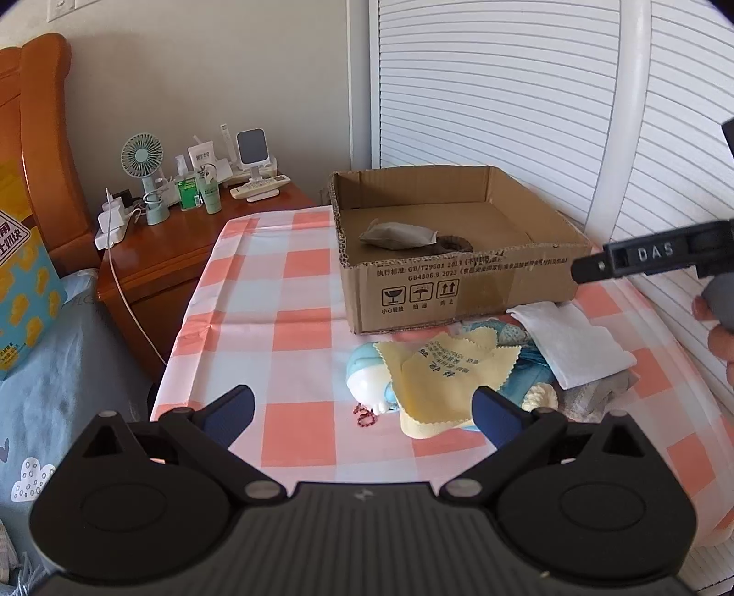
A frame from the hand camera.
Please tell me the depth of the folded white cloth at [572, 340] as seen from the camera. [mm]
Maybe 260 millimetres.
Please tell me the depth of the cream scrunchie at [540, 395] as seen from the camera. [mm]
Maybe 217 millimetres.
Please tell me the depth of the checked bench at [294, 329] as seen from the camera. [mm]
Maybe 324 millimetres.
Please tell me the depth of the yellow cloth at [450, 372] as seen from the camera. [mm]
Maybe 241 millimetres.
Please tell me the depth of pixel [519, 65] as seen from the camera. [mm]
Maybe 466 millimetres.
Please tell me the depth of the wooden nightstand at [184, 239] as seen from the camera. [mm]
Maybe 588 millimetres.
